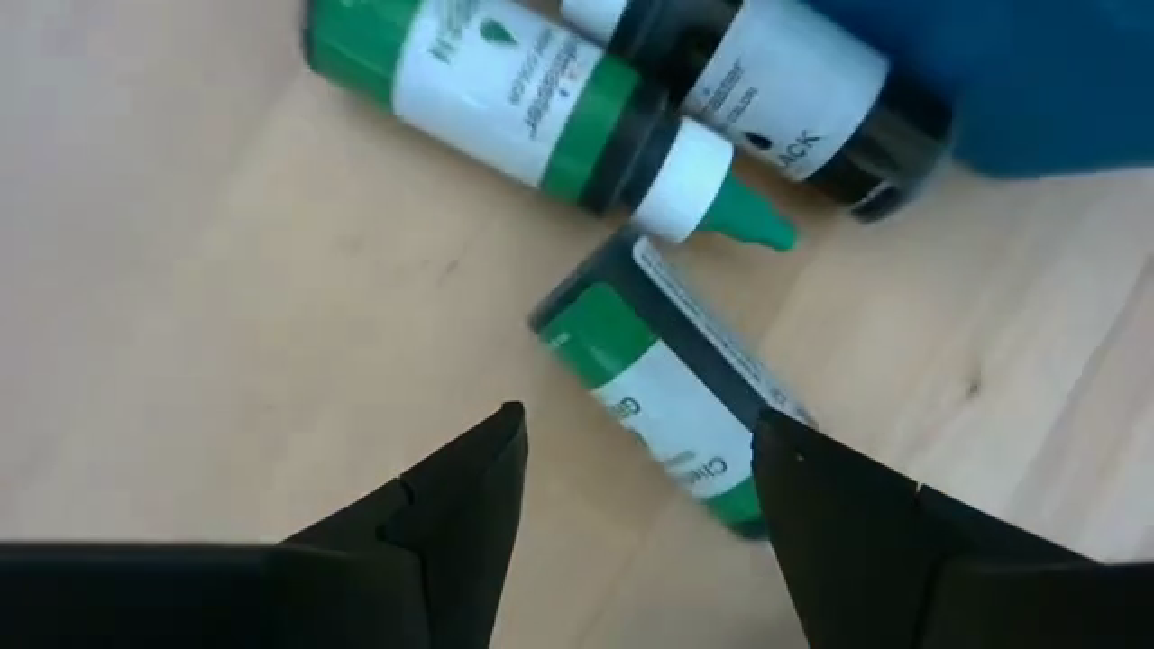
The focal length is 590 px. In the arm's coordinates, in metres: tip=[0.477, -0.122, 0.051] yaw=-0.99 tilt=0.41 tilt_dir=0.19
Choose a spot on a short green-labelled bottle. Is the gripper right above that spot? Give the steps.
Short green-labelled bottle: at (666, 401)
Where the gripper would land: (606, 415)
Offset right in the image ~ 0.012 m
Offset up in the image ~ 0.004 m
Image right, in the arm's axes = (cos(yaw), sin(yaw)) = (cos(-0.99), sin(-0.99)) = (0.549, -0.836)
Image up, in the arm's axes = (-sin(yaw), cos(yaw)) = (0.836, 0.549)
Move = offset right * image right + offset up * image up = 0.012 * (0.549, -0.836) + 0.004 * (0.836, 0.549) = (0.010, -0.008) m
New position = tip + move = (0.477, -0.122) + (0.010, -0.008) = (0.487, -0.130) m
Length of the move = sqrt(0.010**2 + (-0.008)**2) = 0.013 m
Lined up (within 0.02 m)? 0.013 < 0.02, so yes
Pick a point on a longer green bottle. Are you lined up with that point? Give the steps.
Longer green bottle: at (525, 94)
Where the gripper would land: (606, 415)
Offset right in the image ~ -0.020 m
Offset up in the image ~ 0.070 m
Image right, in the arm's axes = (cos(yaw), sin(yaw)) = (cos(-0.99), sin(-0.99)) = (0.549, -0.836)
Image up, in the arm's axes = (-sin(yaw), cos(yaw)) = (0.836, 0.549)
Move = offset right * image right + offset up * image up = -0.020 * (0.549, -0.836) + 0.070 * (0.836, 0.549) = (0.048, 0.055) m
New position = tip + move = (0.477, -0.122) + (0.048, 0.055) = (0.525, -0.067) m
Length of the move = sqrt(0.048**2 + 0.055**2) = 0.073 m
Lined up (within 0.02 m)? 0.073 >= 0.02, so no
